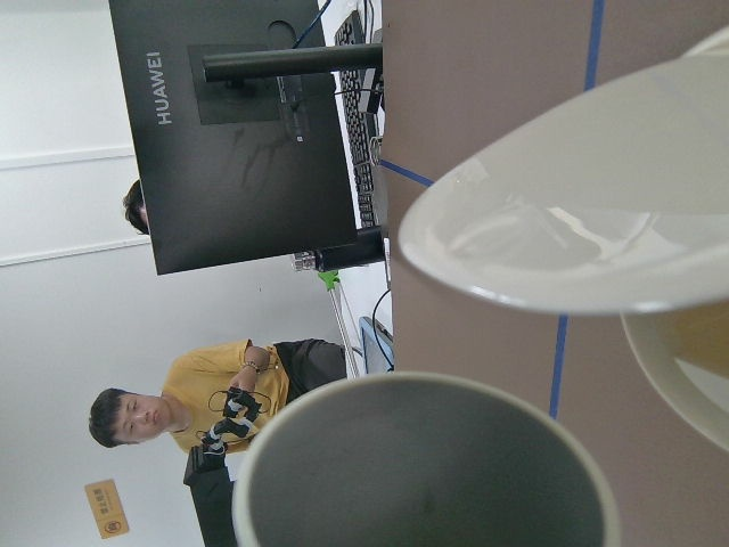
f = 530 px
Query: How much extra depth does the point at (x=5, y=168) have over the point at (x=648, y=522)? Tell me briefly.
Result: Looks like 74.1 inches.
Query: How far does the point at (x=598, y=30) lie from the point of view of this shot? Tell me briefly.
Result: Around 14.2 inches.
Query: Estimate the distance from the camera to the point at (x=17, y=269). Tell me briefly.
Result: About 95.6 inches.
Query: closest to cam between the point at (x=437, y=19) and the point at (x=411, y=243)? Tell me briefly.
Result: Closer: the point at (x=411, y=243)
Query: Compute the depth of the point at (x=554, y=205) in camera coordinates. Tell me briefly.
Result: Estimated at 4.0 inches.
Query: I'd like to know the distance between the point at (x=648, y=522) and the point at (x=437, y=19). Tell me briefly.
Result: 20.0 inches
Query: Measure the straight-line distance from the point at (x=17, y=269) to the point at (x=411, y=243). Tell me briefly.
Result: Approximately 111.0 inches.
